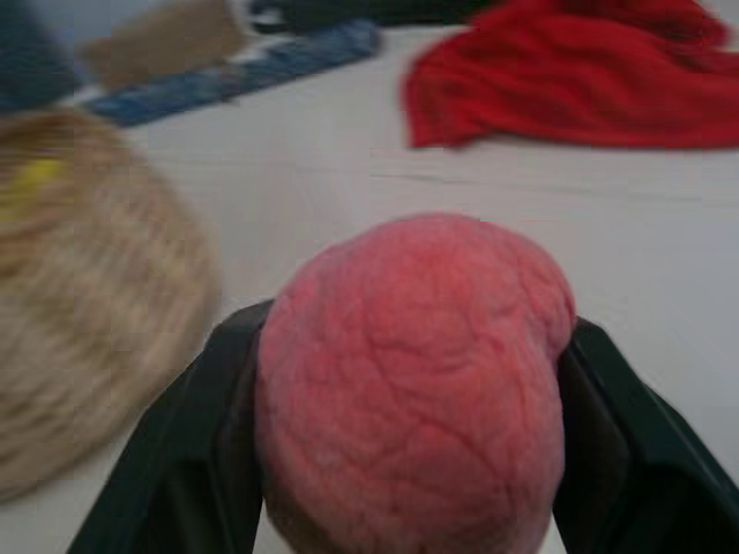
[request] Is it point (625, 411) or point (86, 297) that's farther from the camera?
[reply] point (86, 297)
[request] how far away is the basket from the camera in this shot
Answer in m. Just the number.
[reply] 0.187
